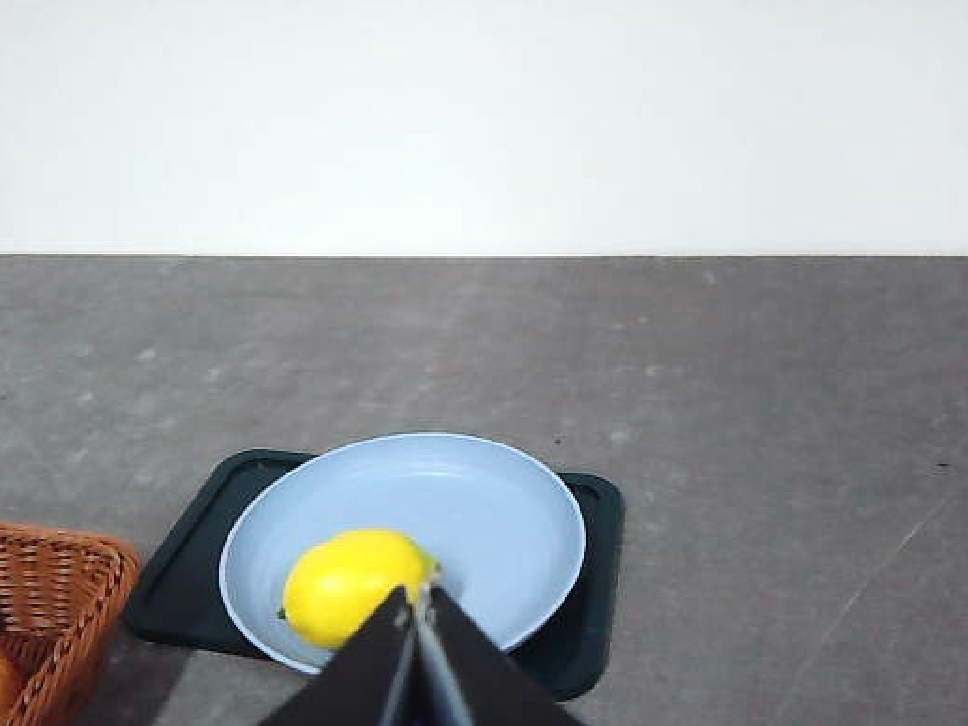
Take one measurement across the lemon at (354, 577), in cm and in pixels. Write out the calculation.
Real size ≈ 7.1 cm
Edge pixels: (288, 620), (412, 542)
Size in the image = √((412 − 288)² + (620 − 542)²) = 146 px
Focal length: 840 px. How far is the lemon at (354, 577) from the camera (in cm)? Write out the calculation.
Depth = focal length × real size ÷ size in the image = 840 × 7.1 ÷ 146 = 40.8 cm
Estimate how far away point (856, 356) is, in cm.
61.1
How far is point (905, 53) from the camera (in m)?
0.64
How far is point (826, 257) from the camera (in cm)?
73.9
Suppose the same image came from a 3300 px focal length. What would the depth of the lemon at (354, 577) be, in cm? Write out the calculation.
Depth = focal length × real size ÷ size in the image = 3300 × 7.1 ÷ 146 = 160.5 cm
